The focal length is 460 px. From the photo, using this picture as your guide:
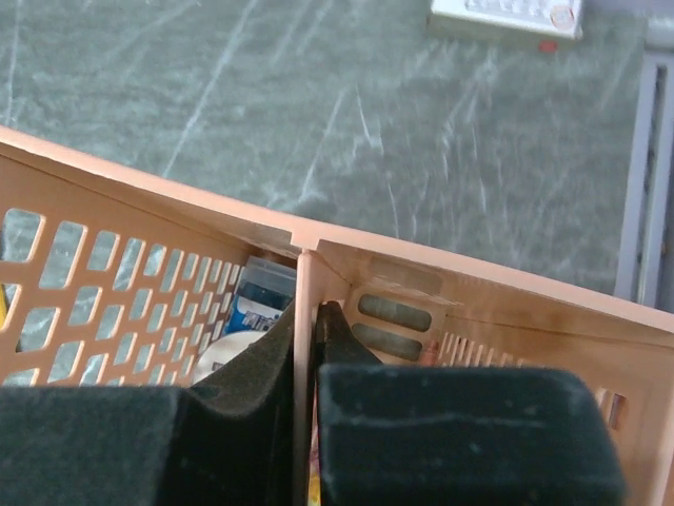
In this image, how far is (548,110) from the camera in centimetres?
37.2

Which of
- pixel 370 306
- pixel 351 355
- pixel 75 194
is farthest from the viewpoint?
pixel 370 306

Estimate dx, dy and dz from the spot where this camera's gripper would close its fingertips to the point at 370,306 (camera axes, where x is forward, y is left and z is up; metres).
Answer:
(0.148, -0.028, -0.016)

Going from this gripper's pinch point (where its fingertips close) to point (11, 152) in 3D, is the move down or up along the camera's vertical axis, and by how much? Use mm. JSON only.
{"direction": "up", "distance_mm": 45}

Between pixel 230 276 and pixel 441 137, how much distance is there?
208 mm

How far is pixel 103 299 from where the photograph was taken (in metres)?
0.186

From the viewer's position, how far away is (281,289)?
0.311 metres

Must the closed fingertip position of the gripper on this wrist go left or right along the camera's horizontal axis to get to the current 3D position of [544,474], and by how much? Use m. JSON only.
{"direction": "right", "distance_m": 0.020}

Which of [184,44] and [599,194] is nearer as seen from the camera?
[599,194]

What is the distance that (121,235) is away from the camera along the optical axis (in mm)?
177

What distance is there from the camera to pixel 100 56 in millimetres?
410

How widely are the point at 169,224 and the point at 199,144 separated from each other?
211 millimetres

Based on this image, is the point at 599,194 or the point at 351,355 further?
the point at 599,194

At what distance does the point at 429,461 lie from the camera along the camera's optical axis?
3.1 centimetres

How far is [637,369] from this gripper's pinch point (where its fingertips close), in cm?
8.9

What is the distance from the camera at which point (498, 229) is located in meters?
0.365

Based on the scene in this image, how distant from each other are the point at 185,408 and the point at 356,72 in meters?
0.391

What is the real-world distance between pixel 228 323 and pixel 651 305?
1.050ft

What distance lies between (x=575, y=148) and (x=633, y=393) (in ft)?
1.006

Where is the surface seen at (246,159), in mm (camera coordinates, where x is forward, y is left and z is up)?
(388, 77, 79)

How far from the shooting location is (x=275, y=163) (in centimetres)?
38.5

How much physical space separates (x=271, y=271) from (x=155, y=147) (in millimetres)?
177

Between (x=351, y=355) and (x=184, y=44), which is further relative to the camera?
(x=184, y=44)

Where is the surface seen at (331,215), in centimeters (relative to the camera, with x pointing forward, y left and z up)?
(37.6, 0.5, 3.1)

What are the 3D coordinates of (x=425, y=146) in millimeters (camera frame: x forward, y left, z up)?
(377, -73, 88)

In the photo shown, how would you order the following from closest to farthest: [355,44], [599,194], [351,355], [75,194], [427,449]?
1. [427,449]
2. [351,355]
3. [75,194]
4. [599,194]
5. [355,44]

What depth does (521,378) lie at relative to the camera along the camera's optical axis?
0.034 m
